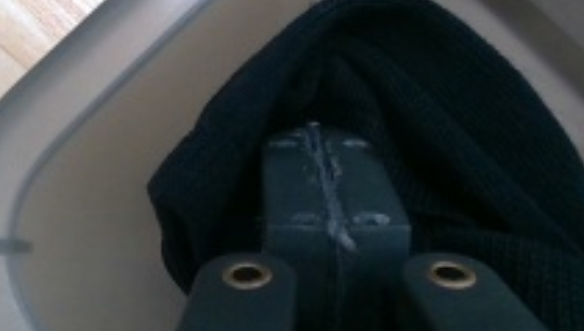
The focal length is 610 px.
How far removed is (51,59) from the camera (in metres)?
0.069

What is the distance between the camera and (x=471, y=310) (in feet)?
0.217

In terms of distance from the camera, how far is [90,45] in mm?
70

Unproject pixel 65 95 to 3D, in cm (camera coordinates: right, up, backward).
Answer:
(-2.6, 0.8, -6.9)

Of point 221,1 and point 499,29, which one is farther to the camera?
point 499,29

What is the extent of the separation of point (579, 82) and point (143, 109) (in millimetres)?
120

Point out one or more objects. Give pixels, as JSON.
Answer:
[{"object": "black knitted cloth", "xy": [451, 118]}]

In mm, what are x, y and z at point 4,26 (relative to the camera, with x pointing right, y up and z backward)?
(-75, 36, -153)

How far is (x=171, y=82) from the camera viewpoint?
8.2 centimetres

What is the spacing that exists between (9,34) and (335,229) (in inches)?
4.59

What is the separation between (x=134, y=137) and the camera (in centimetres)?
8.4

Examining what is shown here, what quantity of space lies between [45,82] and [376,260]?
4.6 centimetres

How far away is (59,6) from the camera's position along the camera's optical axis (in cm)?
15.4

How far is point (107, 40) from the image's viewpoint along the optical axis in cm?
7.0

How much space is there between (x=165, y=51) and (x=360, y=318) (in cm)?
4.3

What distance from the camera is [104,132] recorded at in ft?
0.245

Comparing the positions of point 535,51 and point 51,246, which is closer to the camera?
point 51,246
